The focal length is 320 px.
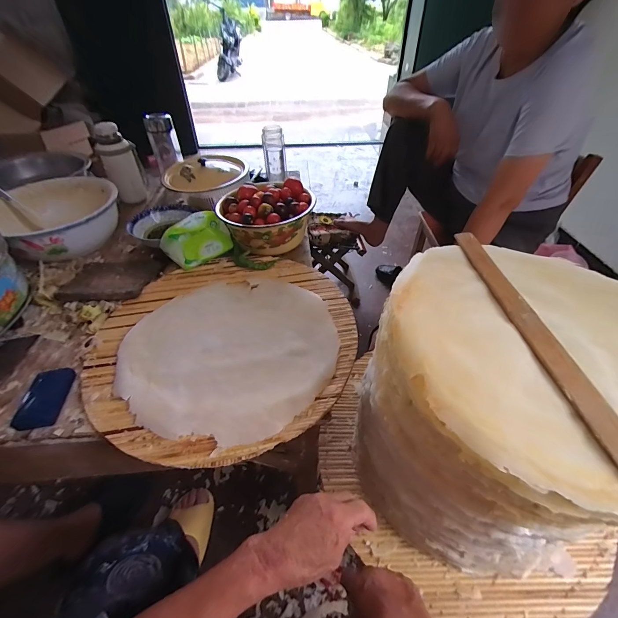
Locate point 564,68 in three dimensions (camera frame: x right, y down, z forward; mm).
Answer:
(548, -516, 682)

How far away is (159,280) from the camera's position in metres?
0.717

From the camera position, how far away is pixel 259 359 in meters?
0.517

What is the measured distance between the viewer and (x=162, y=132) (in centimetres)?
103.1

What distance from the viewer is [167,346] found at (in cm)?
54.3

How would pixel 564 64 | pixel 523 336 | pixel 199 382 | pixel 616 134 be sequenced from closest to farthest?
1. pixel 523 336
2. pixel 199 382
3. pixel 564 64
4. pixel 616 134

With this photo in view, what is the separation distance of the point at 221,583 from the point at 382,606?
17.7 cm

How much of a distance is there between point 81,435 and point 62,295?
33.1 cm

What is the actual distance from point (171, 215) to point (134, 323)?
43.0 cm

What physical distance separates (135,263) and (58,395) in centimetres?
38.1

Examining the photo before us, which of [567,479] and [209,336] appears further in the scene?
[209,336]

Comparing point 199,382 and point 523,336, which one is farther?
point 199,382

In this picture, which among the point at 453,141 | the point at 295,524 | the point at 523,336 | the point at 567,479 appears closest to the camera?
the point at 567,479

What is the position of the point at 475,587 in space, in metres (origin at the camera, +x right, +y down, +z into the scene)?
(0.245, 0.411, 0.469)

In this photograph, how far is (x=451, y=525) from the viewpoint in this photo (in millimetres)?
421

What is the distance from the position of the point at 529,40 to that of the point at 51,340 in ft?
3.832

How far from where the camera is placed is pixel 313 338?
54.6 cm

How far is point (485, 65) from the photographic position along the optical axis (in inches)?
32.44

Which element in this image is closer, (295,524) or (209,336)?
(295,524)

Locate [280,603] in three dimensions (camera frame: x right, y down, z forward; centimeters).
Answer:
(-6.1, 63.4, 68.4)

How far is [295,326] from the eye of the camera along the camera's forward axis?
0.564 meters

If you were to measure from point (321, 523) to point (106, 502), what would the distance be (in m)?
0.743

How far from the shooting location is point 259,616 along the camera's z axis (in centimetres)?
66.9
